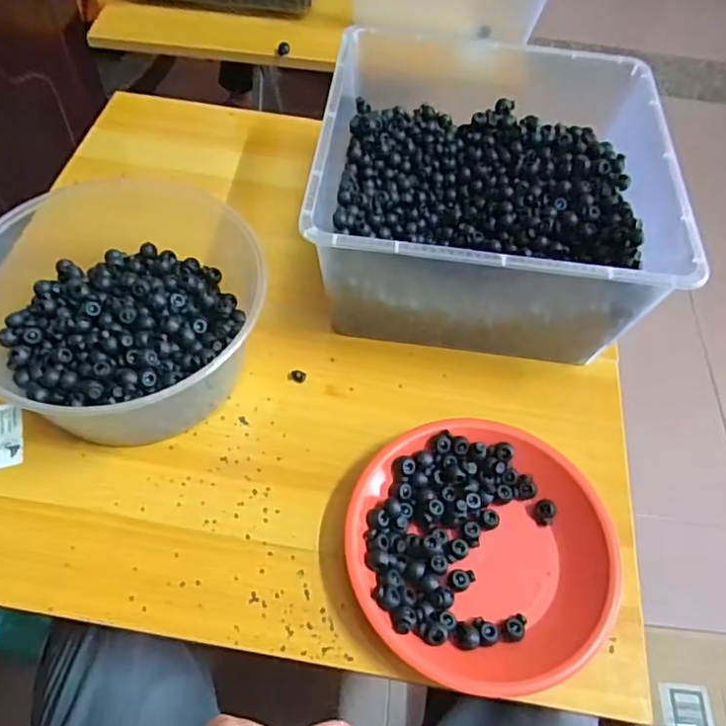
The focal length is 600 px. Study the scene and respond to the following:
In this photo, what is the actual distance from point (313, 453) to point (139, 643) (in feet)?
0.717

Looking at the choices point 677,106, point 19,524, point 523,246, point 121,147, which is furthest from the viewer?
point 677,106

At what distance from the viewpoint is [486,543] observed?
0.460 metres

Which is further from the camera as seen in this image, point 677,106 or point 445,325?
point 677,106

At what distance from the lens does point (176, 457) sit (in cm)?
47.8

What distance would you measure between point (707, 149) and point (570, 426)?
1.480 m

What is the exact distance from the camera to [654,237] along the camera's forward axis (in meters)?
0.502

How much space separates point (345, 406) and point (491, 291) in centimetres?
15.6

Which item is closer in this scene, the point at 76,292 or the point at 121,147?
the point at 76,292

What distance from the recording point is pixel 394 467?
18.31 inches

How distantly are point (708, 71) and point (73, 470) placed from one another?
178.3 cm

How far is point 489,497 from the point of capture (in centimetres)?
46.1

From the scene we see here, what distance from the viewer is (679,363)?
3.838 ft

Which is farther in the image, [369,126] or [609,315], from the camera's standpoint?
[369,126]

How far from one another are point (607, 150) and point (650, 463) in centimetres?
77.9

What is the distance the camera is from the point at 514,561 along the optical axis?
1.483 feet

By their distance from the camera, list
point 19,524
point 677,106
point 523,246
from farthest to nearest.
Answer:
point 677,106, point 523,246, point 19,524

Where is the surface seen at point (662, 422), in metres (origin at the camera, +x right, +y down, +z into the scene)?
(0.583, 0.116, 1.168)

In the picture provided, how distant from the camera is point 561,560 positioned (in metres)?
0.448

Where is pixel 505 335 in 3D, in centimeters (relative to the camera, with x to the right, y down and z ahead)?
(12.4, -2.4, 52.3)

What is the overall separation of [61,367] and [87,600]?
0.586 feet

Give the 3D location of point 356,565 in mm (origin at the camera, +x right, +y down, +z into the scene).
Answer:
(-5, 143, 419)

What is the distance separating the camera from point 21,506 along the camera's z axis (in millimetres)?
454
